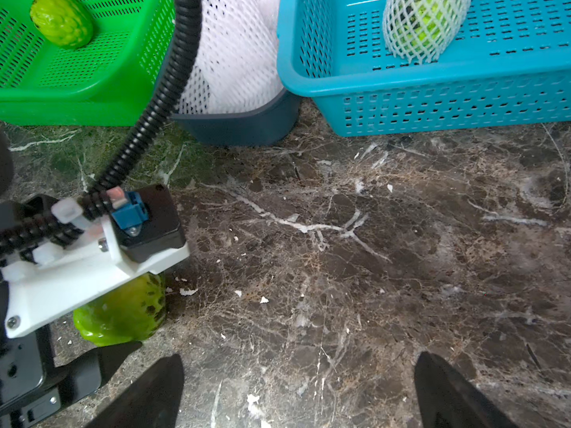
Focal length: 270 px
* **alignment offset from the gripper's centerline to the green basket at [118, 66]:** Left: 0.18 m and up: 0.10 m.
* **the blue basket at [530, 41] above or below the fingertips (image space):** Above.
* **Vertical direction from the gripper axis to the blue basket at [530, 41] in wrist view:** Up.
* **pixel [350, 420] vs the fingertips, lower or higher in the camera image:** Lower.
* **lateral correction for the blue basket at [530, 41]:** Right: 0.25 m.
